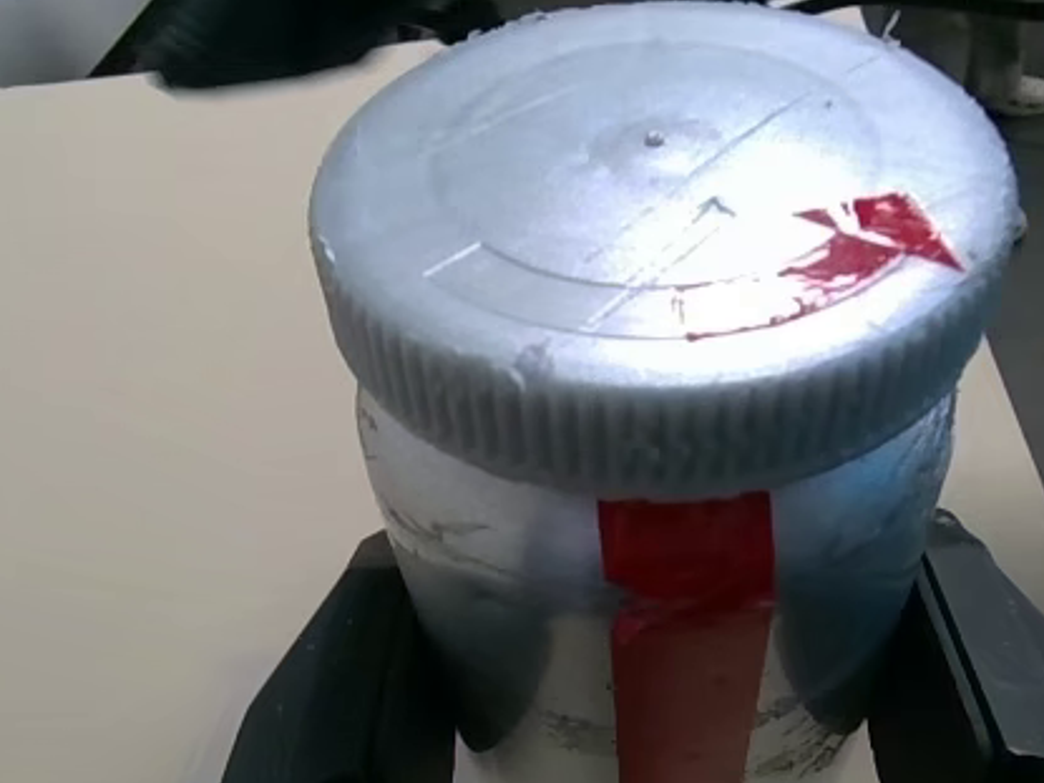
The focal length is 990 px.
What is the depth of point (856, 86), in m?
0.082
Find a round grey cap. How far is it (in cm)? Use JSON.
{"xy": [665, 250], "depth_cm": 7.0}
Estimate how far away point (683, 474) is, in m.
0.067
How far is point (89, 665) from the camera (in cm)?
33.3
